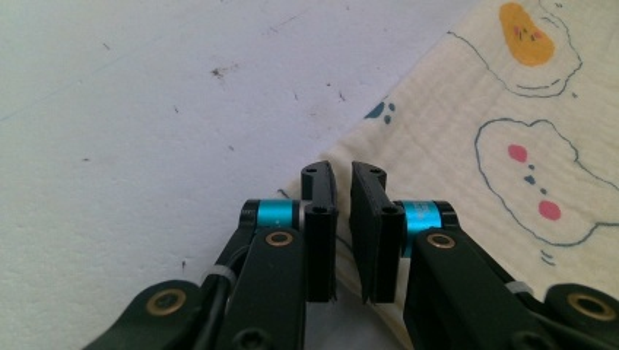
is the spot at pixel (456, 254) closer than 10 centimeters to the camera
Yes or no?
Yes
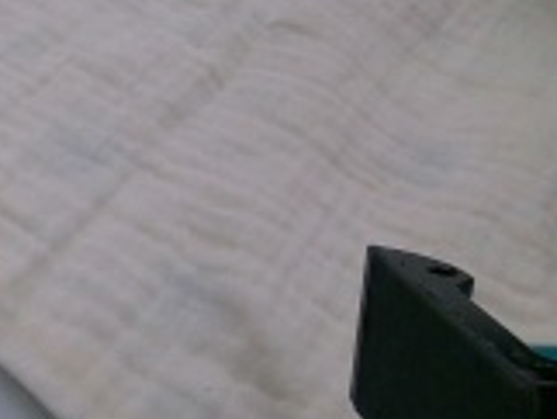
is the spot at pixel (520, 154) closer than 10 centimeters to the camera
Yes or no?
No
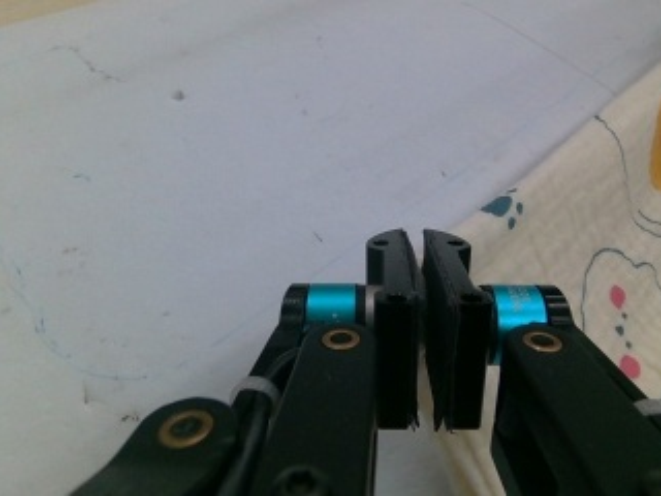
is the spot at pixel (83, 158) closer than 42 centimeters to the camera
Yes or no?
Yes
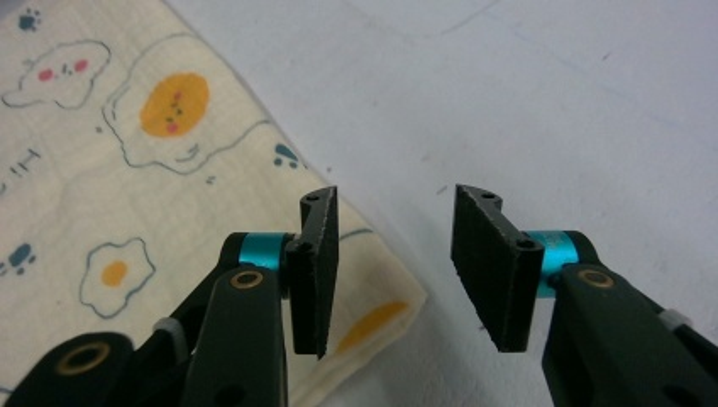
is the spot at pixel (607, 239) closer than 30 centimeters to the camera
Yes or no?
Yes
